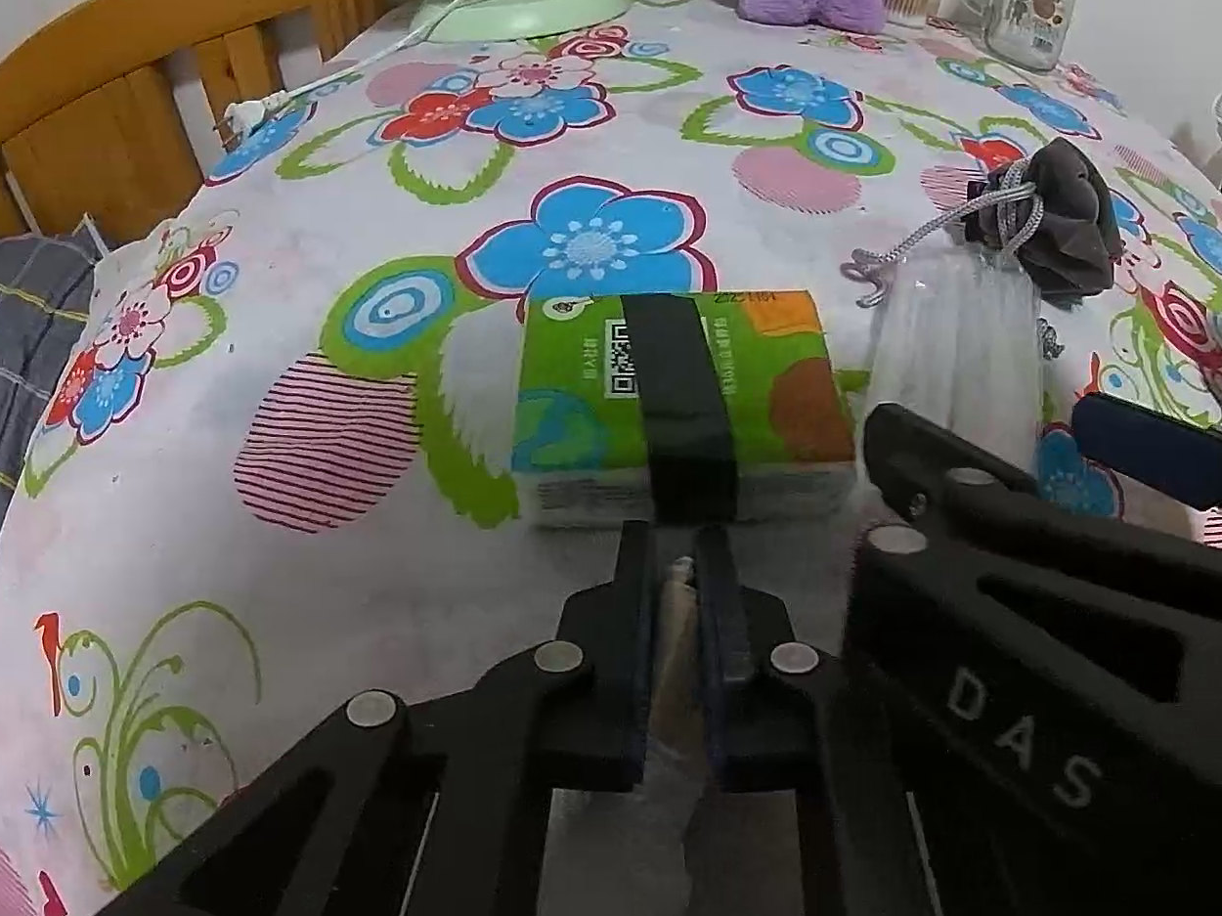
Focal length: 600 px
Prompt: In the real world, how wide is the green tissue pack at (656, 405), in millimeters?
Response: 71 millimeters

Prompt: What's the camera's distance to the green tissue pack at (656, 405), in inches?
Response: 5.0 inches

